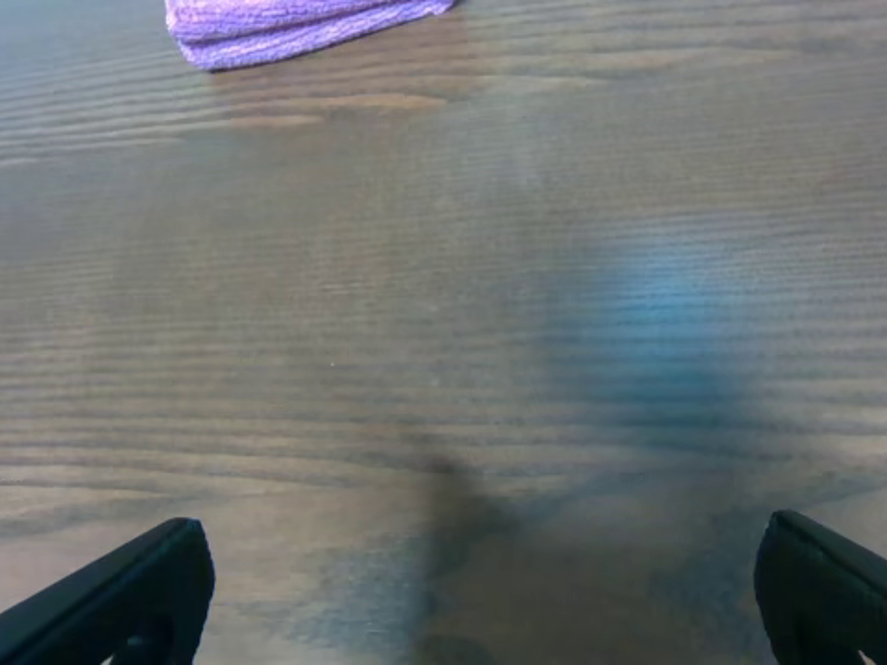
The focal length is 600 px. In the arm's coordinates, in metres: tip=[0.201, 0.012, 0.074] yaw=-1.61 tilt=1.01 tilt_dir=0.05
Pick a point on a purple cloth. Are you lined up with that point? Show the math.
Purple cloth: at (235, 34)
Going straight down, the gripper lands at: (510, 609)
Offset right in the picture ≈ -0.129 m
Offset up in the picture ≈ 0.265 m
Picture right, in the arm's axes = (cos(yaw), sin(yaw)) = (cos(-1.61), sin(-1.61)) = (-0.039, -0.999)
Picture up, in the arm's axes = (-sin(yaw), cos(yaw)) = (0.999, -0.039)
Move = offset right · picture right + offset up · picture up = -0.129 · (-0.039, -0.999) + 0.265 · (0.999, -0.039) = (0.270, 0.119) m
New position = tip + move = (0.201, 0.012) + (0.270, 0.119) = (0.471, 0.131) m
Distance to move = √(0.270² + 0.119²) = 0.295 m
Lined up (within 0.02 m)? 0.295 ≥ 0.02, so no
